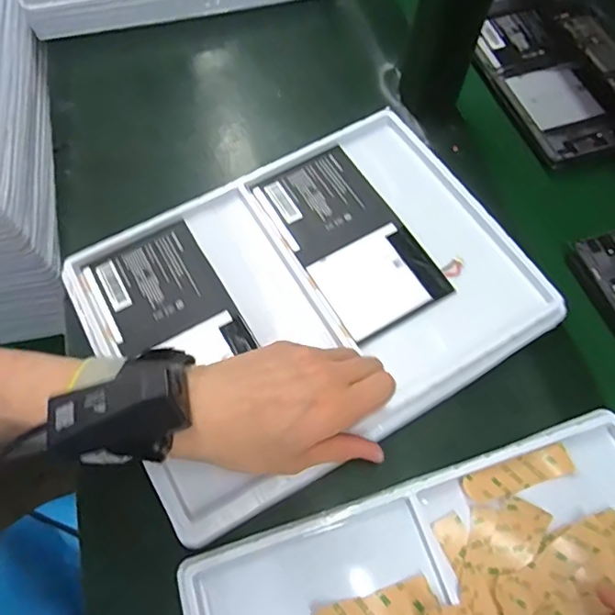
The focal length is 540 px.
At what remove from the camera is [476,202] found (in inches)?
17.86

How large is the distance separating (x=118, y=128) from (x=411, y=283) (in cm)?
33.0

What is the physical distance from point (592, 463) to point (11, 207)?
53.2cm

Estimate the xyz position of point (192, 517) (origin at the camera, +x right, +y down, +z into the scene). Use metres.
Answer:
(-0.076, 0.138, 0.354)

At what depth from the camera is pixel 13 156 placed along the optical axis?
1.732ft

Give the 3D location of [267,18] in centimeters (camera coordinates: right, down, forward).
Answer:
(-4.6, -33.2, 62.0)

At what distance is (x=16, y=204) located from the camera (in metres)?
0.514

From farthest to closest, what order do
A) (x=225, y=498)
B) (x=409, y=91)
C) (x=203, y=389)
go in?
1. (x=409, y=91)
2. (x=225, y=498)
3. (x=203, y=389)

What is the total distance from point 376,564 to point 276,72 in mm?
486

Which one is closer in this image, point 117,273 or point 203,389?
point 203,389

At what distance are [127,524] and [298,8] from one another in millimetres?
569

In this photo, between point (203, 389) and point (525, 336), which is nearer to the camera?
point (203, 389)

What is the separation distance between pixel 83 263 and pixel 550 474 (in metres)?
0.388

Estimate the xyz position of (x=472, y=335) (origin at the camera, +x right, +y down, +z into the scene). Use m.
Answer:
(0.124, 0.021, 0.406)

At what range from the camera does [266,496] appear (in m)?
0.368

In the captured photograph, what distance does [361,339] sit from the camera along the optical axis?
1.353 feet

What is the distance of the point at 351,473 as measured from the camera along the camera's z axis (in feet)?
1.278

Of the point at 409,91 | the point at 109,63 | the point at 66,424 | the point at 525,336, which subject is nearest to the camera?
the point at 66,424

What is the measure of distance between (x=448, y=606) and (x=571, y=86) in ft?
1.628

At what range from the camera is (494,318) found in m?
0.411

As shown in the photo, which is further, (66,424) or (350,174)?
(350,174)

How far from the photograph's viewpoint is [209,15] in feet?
2.017

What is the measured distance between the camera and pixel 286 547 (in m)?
0.362
